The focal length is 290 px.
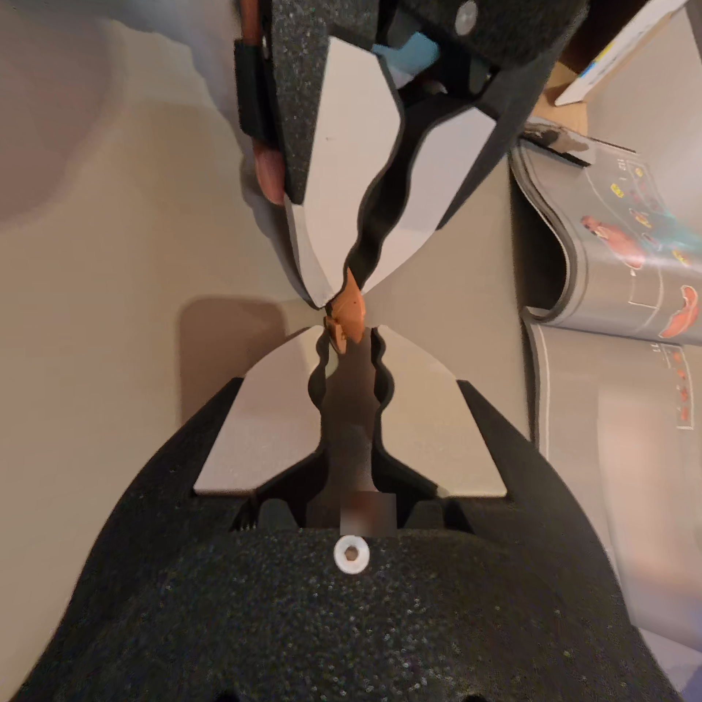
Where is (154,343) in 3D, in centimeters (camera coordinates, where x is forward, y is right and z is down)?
(13.3, -8.9, -0.3)

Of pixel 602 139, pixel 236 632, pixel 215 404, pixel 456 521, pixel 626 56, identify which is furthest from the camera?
pixel 602 139

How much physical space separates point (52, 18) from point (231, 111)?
9.3 centimetres

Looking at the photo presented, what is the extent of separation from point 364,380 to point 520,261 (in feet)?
0.437

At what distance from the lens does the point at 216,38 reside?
0.170 metres

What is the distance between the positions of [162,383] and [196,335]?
2.6 centimetres

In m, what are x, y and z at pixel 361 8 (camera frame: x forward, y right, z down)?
(0.069, 0.003, -0.080)

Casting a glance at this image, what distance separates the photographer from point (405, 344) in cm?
11.3

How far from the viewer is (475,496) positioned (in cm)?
6.3

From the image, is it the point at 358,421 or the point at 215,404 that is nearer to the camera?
the point at 215,404

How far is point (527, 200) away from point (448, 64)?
0.143 metres

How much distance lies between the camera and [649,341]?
0.196 meters

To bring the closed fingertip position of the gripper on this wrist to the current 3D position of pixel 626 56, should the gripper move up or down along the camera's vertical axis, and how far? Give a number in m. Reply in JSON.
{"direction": "up", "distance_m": 0.191}

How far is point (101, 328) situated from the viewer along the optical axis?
129 millimetres

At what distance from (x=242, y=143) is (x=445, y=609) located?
20.7 cm

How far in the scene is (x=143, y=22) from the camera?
0.161 meters

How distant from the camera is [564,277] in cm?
19.8

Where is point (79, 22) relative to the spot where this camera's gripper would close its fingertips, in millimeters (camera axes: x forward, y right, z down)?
(9, -140, -161)

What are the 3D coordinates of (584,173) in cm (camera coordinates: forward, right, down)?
(21.3, 16.9, -12.8)

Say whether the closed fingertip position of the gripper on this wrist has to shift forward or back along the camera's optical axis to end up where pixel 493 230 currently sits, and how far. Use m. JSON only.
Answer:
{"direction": "forward", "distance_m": 0.048}

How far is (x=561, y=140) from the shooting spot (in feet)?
0.640

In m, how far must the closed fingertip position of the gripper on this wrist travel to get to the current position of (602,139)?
0.275

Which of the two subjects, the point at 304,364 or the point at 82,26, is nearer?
the point at 304,364

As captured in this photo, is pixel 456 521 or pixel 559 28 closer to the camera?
pixel 456 521

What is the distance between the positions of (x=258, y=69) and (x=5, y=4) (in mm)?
177

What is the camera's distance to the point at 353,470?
0.468 ft

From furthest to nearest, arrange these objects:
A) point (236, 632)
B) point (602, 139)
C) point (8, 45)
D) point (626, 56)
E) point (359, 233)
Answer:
point (602, 139) → point (626, 56) → point (8, 45) → point (359, 233) → point (236, 632)
